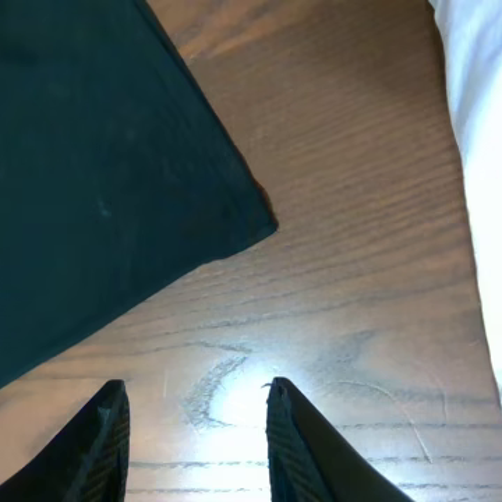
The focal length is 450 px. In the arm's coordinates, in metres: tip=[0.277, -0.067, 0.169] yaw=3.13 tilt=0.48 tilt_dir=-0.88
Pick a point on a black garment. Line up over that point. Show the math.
Black garment: pixel (3, 180)
Going straight down, the gripper lands at: (297, 289)
Error right in the picture: about -0.209 m
Error up in the picture: about 0.068 m
Picture right, in the arm's axes = (cos(yaw), sin(yaw)) = (cos(3.13), sin(3.13)) = (-1.000, 0.012)
Picture up, in the arm's axes = (-sin(yaw), cos(yaw)) = (-0.012, -1.000)
Move = error right * picture right + error up * picture up = -0.209 * (-1.000, 0.012) + 0.068 * (-0.012, -1.000) = (0.208, -0.071) m
Goal = tip + move = (0.277, -0.067) + (0.208, -0.071) = (0.485, -0.138) m
Distance to move = sqrt(0.208^2 + (-0.071)^2) = 0.220 m
Lined up to begin with (within 0.02 m)? 0.220 >= 0.02, so no
